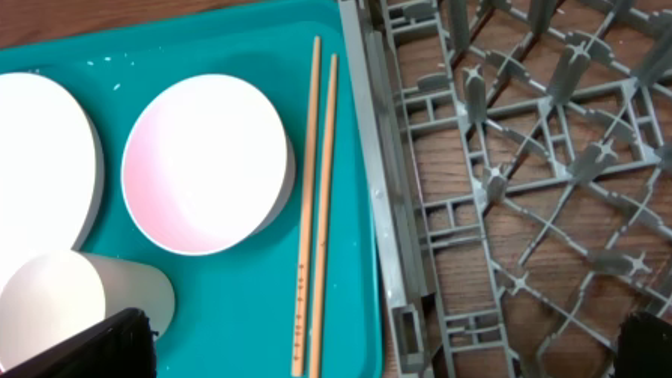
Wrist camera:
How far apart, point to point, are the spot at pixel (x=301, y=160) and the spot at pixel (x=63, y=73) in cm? About 23.8 cm.
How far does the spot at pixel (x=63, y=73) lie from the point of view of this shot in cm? It's roughly 43.7 cm from the lens.
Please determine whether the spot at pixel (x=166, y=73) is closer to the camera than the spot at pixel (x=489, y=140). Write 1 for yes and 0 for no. 0
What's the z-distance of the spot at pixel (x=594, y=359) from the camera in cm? The camera is 28.4 cm from the spot at pixel (x=594, y=359).
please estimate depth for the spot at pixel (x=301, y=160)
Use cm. Somewhere near 35.8 cm.
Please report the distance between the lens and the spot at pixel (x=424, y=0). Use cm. 32.5 cm from the camera.
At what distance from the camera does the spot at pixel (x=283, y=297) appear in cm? Depth: 35.0 cm.
